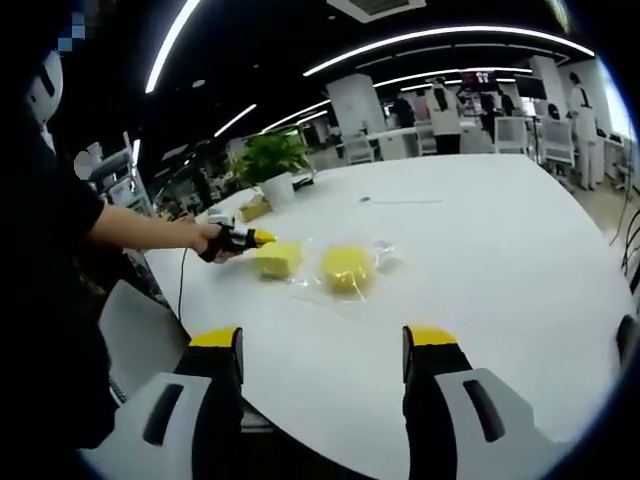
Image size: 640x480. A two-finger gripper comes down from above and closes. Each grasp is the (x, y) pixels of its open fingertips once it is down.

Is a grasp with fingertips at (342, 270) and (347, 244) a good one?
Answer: No

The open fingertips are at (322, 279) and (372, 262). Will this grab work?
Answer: Yes

